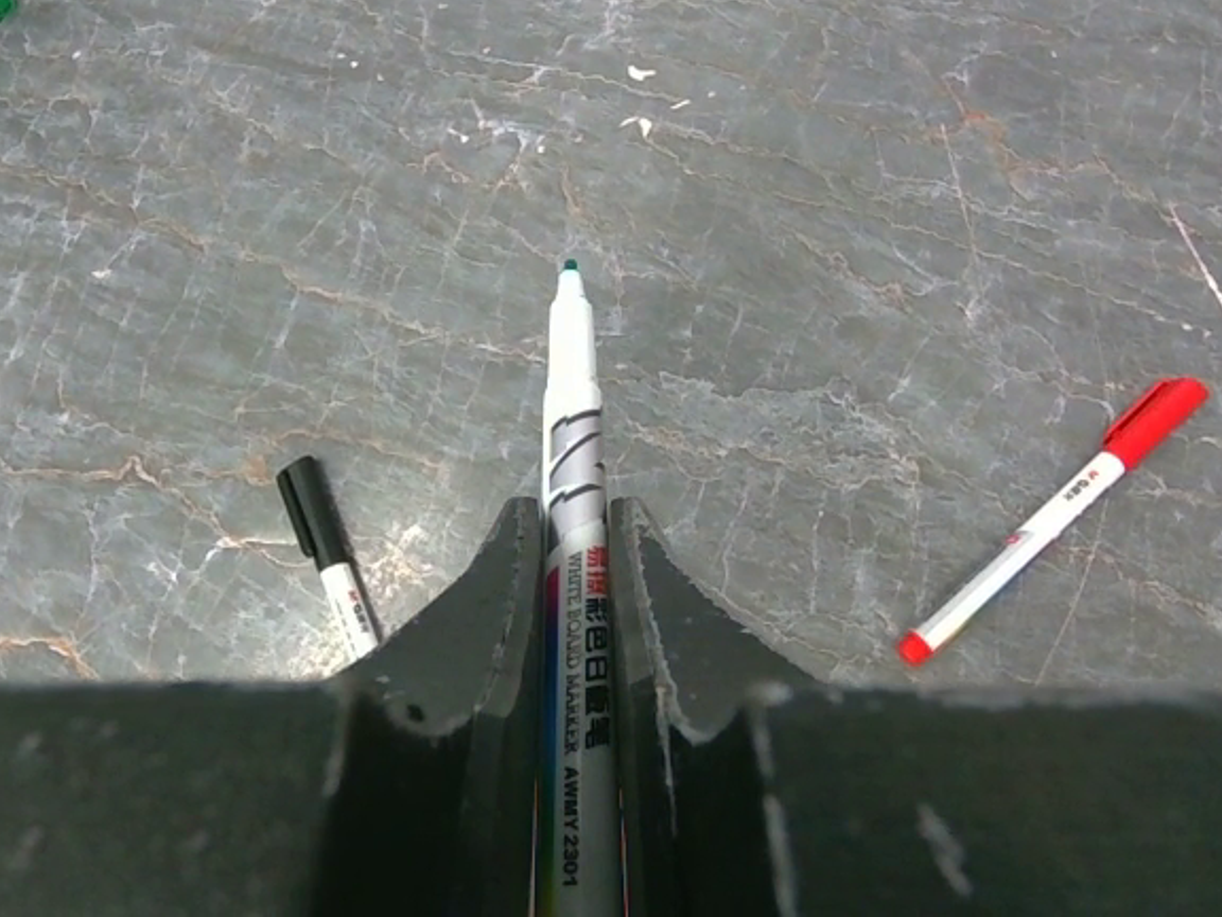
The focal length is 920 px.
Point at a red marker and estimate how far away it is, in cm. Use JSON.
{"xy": [1172, 402], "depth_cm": 31.1}
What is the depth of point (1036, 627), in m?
0.30
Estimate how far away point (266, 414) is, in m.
0.34
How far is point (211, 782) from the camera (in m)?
0.03
